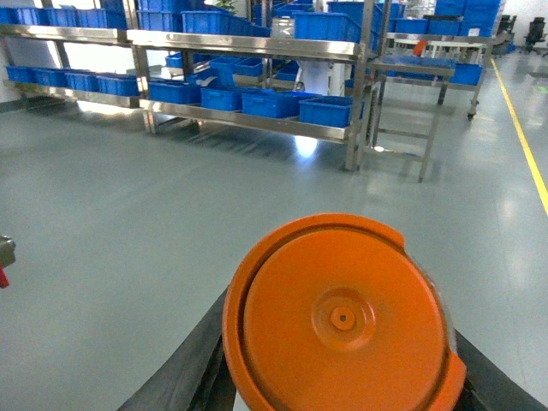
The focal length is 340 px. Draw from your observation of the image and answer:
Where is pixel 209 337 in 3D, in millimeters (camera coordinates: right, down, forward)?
(-14, 25, 70)

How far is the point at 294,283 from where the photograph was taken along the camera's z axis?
0.069m

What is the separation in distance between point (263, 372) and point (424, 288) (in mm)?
35

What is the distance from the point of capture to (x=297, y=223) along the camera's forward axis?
0.241ft

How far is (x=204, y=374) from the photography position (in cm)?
6.5

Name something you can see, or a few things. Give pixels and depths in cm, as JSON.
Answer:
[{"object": "orange cap", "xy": [341, 318], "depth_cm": 6.7}]

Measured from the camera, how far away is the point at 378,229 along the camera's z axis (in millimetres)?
71

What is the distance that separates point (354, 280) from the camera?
0.068 metres

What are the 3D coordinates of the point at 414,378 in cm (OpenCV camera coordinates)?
(2.5, 3.1, 6.3)

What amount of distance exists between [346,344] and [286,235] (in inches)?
0.95

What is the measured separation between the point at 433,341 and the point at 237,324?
0.124 ft

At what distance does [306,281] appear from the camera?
2.70 inches

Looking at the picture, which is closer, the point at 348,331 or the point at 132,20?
the point at 348,331

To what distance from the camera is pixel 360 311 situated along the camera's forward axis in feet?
0.222

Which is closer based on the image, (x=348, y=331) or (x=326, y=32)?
(x=348, y=331)

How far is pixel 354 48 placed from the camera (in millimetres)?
2037

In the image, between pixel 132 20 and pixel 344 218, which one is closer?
pixel 344 218
